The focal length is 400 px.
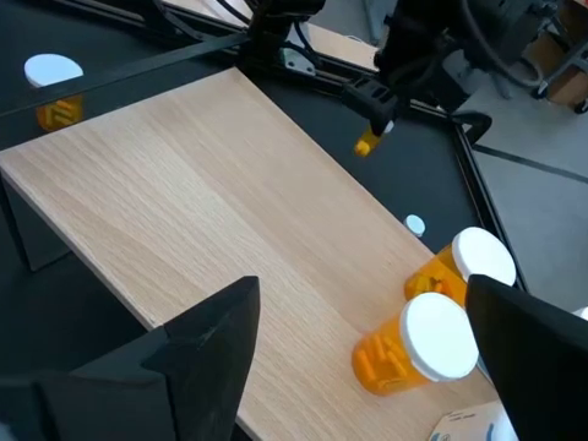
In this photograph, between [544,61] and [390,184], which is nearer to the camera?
[390,184]

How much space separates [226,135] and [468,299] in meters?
0.239

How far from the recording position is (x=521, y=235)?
2.054 m

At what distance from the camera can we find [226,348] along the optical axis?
0.266 ft

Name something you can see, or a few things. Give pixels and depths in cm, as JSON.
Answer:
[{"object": "shelf", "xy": [212, 210], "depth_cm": 26.6}]

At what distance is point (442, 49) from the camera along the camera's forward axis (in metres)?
0.377

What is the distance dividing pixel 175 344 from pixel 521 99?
3589 mm

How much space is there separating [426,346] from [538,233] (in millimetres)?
2337

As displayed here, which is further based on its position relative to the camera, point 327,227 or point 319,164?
point 319,164

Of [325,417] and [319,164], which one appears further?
[319,164]

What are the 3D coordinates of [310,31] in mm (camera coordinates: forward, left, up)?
(704, -30, 335)

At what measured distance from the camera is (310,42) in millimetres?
683

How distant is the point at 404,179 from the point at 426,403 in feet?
1.308

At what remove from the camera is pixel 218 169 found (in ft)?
0.936

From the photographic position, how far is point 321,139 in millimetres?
571

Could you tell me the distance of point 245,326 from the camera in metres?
0.093

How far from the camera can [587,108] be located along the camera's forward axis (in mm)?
3368

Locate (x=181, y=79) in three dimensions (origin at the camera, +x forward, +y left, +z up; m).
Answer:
(0.527, 0.144, 0.183)
